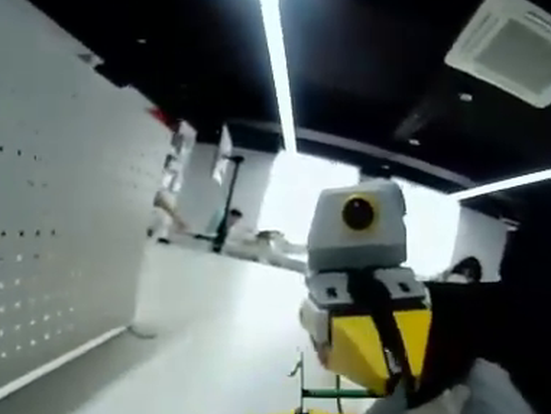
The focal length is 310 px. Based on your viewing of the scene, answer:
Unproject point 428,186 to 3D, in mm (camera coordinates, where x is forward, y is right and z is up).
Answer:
(4937, 2661, 457)

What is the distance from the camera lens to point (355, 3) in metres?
2.011

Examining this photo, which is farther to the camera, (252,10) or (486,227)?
(486,227)

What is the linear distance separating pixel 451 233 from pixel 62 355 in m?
5.596

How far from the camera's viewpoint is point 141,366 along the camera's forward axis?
1.208ft

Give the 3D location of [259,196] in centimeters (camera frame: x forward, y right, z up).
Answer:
(554.4, -28.6, 19.8)

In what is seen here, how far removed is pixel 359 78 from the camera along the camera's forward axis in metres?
3.144

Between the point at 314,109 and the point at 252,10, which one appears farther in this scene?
the point at 314,109

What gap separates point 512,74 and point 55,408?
2733 millimetres

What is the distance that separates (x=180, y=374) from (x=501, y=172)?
16.796ft

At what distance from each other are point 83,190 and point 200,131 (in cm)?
536.8

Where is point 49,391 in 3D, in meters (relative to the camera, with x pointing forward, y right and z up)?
(0.236, -0.270, -0.192)

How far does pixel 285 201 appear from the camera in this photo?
5.488 meters

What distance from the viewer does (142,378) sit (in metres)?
0.339

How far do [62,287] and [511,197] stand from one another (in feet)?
19.252

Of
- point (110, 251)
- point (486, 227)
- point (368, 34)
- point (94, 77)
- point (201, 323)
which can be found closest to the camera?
point (94, 77)

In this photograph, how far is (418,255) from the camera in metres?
4.794

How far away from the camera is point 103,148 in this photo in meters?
0.355

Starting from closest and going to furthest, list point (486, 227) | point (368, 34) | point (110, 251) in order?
point (110, 251) < point (368, 34) < point (486, 227)

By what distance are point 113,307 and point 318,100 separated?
12.761 feet

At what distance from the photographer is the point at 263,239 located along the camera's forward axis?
12.339 feet

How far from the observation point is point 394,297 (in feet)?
0.535
